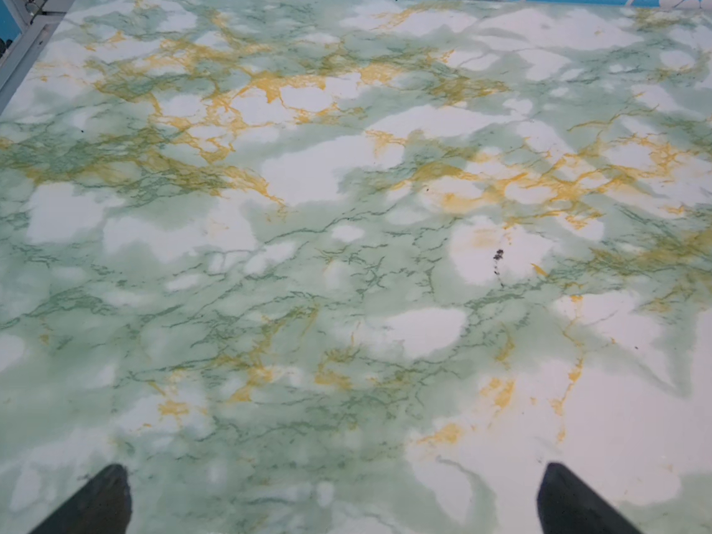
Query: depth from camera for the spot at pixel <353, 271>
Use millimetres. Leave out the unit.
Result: 230
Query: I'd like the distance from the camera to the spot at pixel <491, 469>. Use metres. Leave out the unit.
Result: 0.188
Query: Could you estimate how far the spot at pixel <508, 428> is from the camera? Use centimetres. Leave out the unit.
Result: 19.7
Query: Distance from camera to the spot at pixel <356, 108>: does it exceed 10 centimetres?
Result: yep
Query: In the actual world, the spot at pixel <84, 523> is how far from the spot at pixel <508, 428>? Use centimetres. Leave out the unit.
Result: 16.9
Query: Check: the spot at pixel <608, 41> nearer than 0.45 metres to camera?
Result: yep
